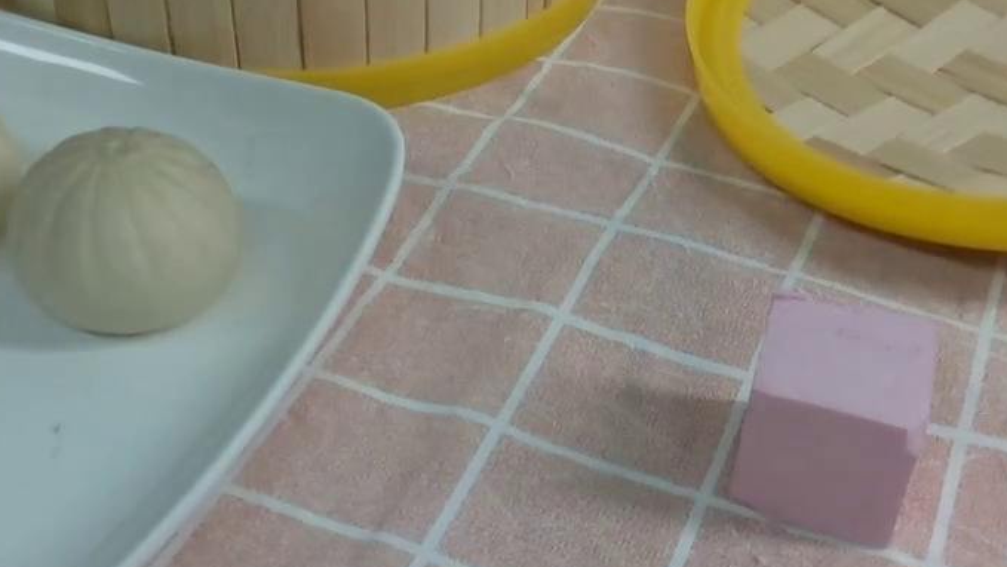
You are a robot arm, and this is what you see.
The actual length of the pink cube is close to 4.8 centimeters.
The span of the pink cube from edge to edge is 3.4 centimeters.
The scene depth at the pink cube is 26.7 centimeters.
